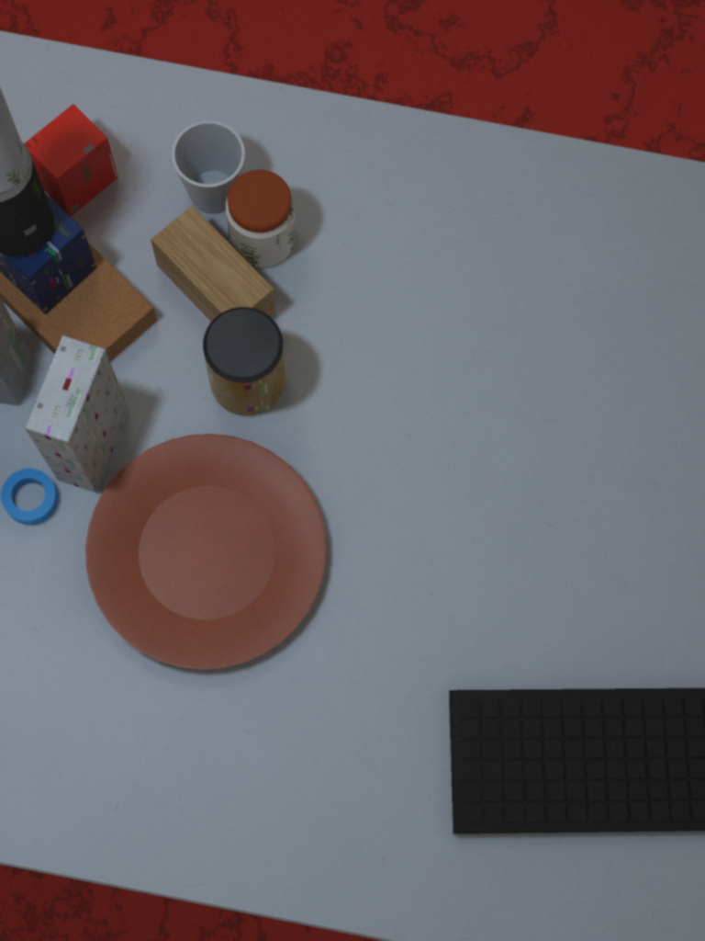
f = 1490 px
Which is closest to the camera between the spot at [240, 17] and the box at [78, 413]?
box at [78, 413]

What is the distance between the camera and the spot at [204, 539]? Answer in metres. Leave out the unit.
1.42

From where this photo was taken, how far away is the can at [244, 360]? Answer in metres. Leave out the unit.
1.36

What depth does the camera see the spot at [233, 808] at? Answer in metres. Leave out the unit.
1.36

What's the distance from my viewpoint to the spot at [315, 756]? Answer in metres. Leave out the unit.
1.38

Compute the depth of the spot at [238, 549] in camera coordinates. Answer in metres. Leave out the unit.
1.42

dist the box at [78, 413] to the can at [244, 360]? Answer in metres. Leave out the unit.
0.17

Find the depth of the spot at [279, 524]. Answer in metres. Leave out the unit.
1.43

